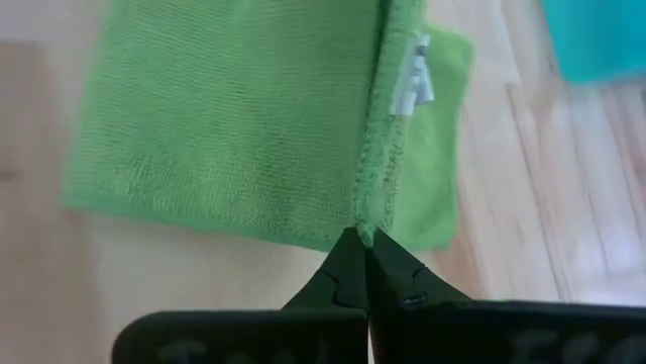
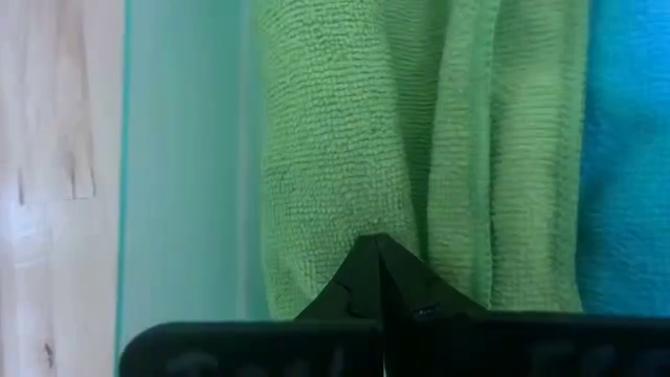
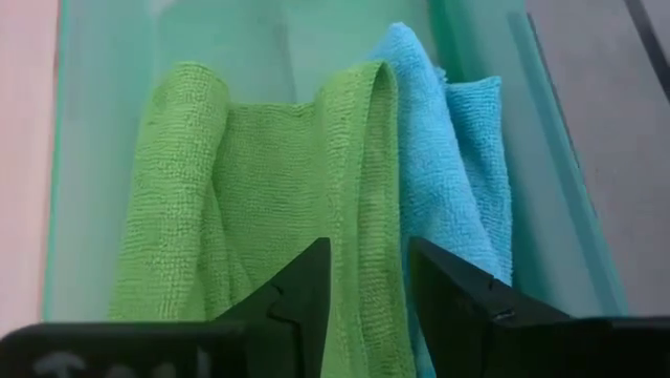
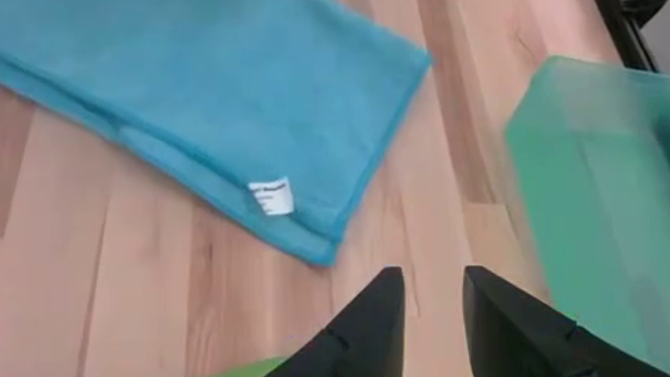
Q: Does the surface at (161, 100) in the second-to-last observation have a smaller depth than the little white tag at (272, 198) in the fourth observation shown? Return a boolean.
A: true
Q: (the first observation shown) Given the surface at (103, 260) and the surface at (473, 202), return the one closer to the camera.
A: the surface at (103, 260)
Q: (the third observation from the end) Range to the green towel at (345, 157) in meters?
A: about 0.107 m
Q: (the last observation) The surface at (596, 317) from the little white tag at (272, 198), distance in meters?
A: about 0.206 m
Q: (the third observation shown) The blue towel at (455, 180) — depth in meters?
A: about 0.126 m
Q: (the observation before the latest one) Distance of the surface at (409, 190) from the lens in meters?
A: about 0.130 m
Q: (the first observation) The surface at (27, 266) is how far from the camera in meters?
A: about 0.135 m
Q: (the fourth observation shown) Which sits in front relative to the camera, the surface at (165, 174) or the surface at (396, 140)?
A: the surface at (165, 174)
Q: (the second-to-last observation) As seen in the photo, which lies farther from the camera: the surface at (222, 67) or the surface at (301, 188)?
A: the surface at (222, 67)
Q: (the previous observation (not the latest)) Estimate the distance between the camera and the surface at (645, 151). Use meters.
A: about 0.207 m
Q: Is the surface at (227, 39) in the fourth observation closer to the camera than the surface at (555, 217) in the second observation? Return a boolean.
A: false
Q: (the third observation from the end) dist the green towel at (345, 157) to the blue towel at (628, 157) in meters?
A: about 0.098 m
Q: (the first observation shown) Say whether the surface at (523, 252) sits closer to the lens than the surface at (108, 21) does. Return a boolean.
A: false
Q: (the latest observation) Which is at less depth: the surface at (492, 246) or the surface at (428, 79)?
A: the surface at (492, 246)
